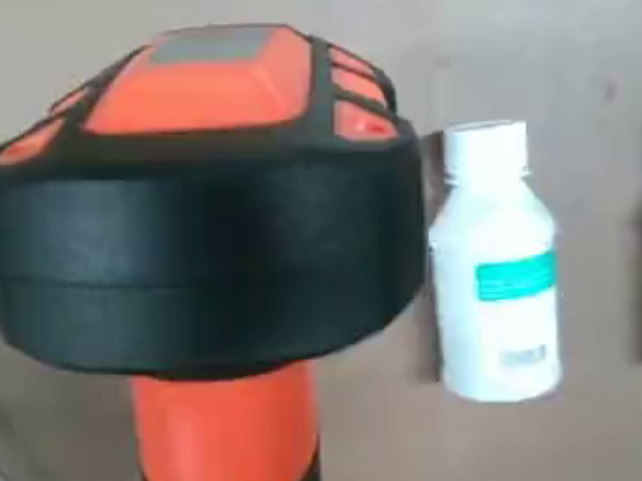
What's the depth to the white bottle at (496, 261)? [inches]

10.1

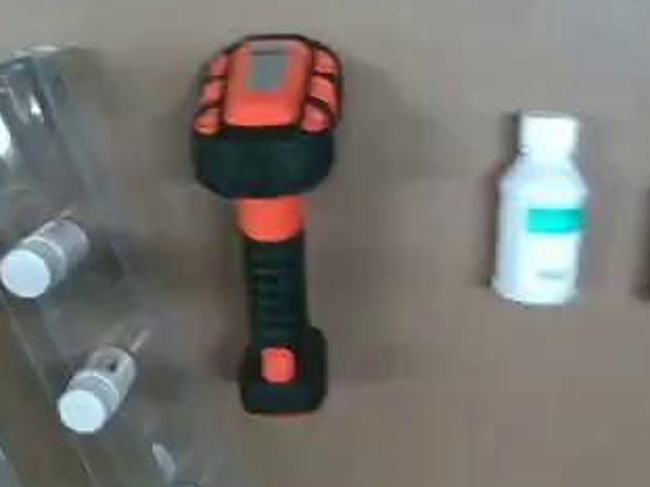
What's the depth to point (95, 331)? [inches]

20.0

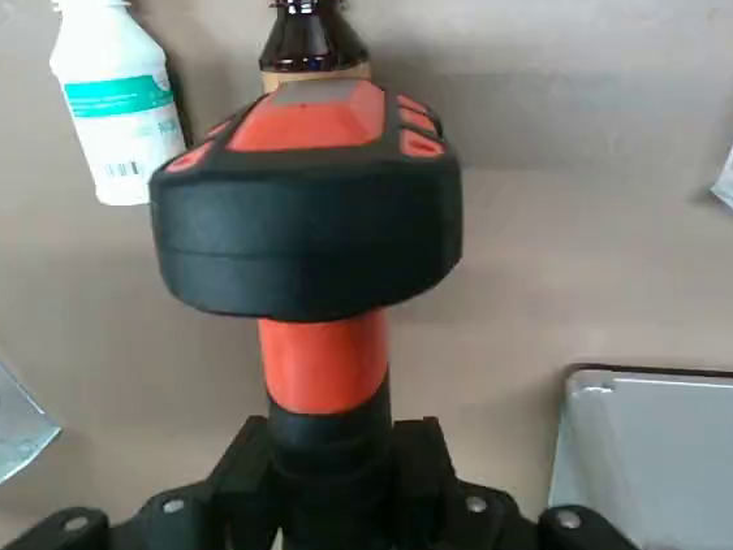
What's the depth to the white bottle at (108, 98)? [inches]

8.3

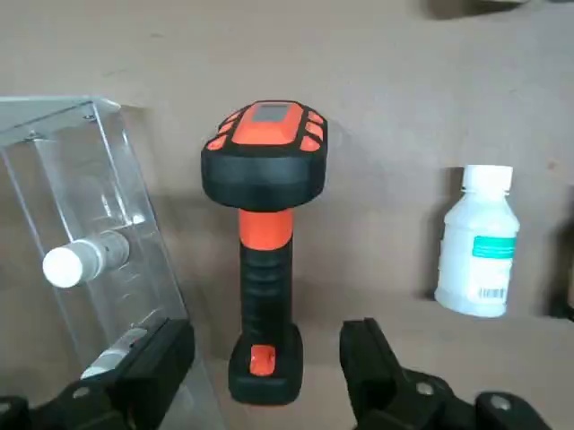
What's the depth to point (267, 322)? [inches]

8.1

